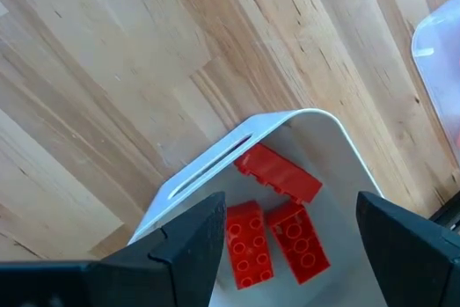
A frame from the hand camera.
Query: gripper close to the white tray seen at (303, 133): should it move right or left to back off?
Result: left
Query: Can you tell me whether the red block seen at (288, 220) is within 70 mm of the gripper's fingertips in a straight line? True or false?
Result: False.
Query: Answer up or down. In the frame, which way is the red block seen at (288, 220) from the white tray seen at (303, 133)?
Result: down
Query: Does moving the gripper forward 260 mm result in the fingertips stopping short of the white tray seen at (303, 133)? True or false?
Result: False.
